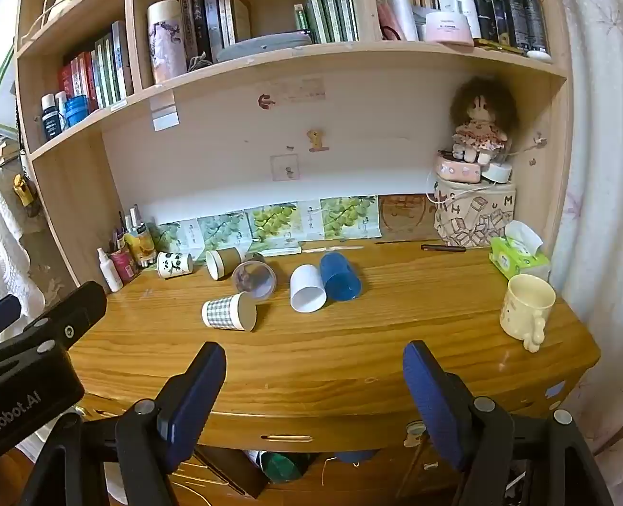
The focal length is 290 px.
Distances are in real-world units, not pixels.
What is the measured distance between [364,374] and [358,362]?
0.083 feet

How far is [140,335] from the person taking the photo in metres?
0.538

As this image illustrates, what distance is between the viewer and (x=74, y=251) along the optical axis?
595 millimetres

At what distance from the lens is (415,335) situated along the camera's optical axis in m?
0.456

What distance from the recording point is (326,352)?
45.5 cm

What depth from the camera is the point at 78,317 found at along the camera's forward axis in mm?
92

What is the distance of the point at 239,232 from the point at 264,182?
0.556ft

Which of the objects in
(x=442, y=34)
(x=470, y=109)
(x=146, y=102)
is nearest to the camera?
(x=442, y=34)

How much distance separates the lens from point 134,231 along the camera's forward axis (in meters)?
0.748

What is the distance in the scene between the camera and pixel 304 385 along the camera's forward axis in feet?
1.319

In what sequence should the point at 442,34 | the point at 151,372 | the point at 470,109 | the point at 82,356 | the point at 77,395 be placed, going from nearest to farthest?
1. the point at 77,395
2. the point at 442,34
3. the point at 151,372
4. the point at 82,356
5. the point at 470,109

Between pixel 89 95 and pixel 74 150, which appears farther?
pixel 74 150

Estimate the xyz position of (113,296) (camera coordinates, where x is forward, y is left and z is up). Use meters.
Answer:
(0.693, 0.561, -0.116)

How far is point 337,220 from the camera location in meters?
0.807

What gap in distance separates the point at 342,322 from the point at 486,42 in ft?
1.809

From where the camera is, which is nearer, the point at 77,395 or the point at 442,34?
the point at 77,395

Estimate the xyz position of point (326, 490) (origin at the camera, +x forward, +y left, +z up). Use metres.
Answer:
(0.773, -0.047, -0.816)

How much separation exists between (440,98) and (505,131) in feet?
0.606

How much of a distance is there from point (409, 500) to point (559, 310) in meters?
0.778

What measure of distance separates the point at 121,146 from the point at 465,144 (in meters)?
0.945

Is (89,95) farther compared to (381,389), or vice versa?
(89,95)

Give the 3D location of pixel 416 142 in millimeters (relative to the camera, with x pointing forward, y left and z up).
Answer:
(688, -268, 286)

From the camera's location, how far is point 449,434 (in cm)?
6.6
